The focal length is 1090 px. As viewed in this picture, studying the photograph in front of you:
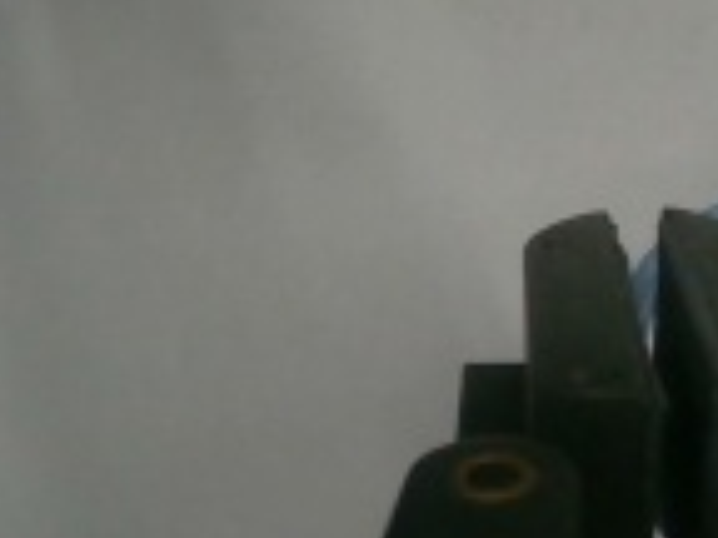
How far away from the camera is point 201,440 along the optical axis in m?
0.163

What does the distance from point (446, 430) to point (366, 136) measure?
0.163ft

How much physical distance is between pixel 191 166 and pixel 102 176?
14 mm

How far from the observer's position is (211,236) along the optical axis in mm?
174

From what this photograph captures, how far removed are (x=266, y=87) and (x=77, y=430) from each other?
0.061 m

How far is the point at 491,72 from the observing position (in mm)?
175

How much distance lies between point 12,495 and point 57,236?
1.58 inches

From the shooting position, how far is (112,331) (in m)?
0.172

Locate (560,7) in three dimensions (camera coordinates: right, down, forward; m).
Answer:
(0.034, -0.044, 0.177)

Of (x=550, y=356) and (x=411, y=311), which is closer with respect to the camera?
(x=550, y=356)

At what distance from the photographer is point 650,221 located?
0.161m

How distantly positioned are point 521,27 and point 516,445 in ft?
0.387

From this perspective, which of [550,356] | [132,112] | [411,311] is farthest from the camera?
[132,112]

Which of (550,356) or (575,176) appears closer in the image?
(550,356)

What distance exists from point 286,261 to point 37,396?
41 mm

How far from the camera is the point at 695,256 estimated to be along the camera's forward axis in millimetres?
91

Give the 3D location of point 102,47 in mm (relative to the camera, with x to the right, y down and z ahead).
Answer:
(-42, -37, 190)

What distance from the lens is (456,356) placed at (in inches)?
6.31

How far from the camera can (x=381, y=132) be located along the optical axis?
17.5 centimetres

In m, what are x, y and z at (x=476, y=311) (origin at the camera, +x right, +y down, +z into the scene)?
(0.018, 0.006, 0.162)

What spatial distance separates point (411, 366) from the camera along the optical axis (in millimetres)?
161

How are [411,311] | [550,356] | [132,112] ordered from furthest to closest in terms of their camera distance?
[132,112]
[411,311]
[550,356]
